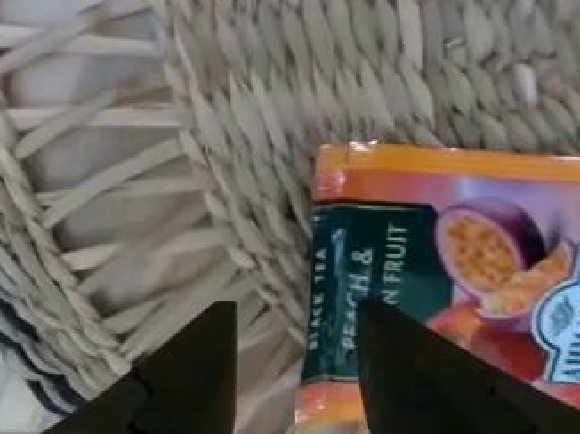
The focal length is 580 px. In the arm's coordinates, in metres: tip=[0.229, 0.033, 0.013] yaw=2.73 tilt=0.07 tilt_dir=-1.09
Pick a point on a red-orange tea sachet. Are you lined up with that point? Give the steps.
Red-orange tea sachet: at (511, 287)
Going straight down, the gripper lands at: (299, 303)
Offset right in the image ≈ 0.041 m
Offset up in the image ≈ 0.006 m
Image right, in the arm's axes = (cos(yaw), sin(yaw)) = (cos(2.73), sin(2.73)) = (-0.916, 0.400)
Image up, in the arm's axes = (-sin(yaw), cos(yaw)) = (-0.400, -0.916)
Move = offset right × image right + offset up × image up = 0.041 × (-0.916, 0.400) + 0.006 × (-0.400, -0.916) = (-0.040, 0.011) m
New position = tip + move = (0.229, 0.033) + (-0.040, 0.011) = (0.189, 0.044) m
Distance to move = √((-0.040)² + 0.011²) = 0.041 m
Lined up (within 0.02 m)? 0.041 ≥ 0.02, so no
